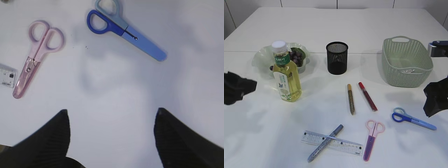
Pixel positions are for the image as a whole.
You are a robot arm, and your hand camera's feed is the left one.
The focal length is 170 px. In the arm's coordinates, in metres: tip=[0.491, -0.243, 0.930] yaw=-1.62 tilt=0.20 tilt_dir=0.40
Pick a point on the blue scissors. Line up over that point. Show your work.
Blue scissors: at (126, 31)
Going straight down, the gripper lands at: (117, 71)
Offset right in the picture ≈ 0.011 m
Offset up in the picture ≈ 0.058 m
Picture right, in the arm's axes = (cos(yaw), sin(yaw)) = (cos(-1.62), sin(-1.62)) = (-0.049, -0.999)
Picture up, in the arm's axes = (-sin(yaw), cos(yaw)) = (0.999, -0.049)
Move = offset right × picture right + offset up × picture up = 0.011 × (-0.049, -0.999) + 0.058 × (0.999, -0.049) = (0.057, -0.014) m
Target = tip + move = (0.491, -0.243) + (0.057, -0.014) = (0.548, -0.257) m
Distance to move = √(0.057² + (-0.014)²) = 0.059 m
Lined up to begin with (within 0.02 m)? 0.059 ≥ 0.02, so no
